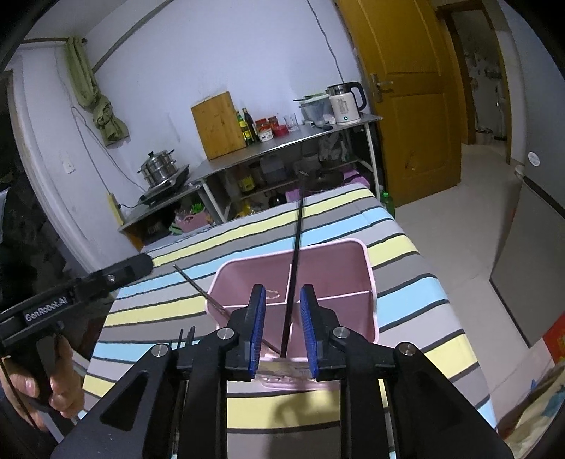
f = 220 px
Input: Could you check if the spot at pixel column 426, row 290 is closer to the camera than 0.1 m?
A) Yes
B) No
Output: B) No
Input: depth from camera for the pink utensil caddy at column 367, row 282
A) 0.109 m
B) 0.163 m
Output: B) 0.163 m
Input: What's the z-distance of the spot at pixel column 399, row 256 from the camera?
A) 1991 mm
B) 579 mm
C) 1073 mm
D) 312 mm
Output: D) 312 mm
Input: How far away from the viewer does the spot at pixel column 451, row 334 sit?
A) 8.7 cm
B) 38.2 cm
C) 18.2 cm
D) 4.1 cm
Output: C) 18.2 cm
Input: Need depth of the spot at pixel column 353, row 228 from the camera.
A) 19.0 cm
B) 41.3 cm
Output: B) 41.3 cm
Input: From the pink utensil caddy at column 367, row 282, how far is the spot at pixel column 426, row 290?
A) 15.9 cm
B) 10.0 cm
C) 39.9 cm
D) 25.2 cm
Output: A) 15.9 cm
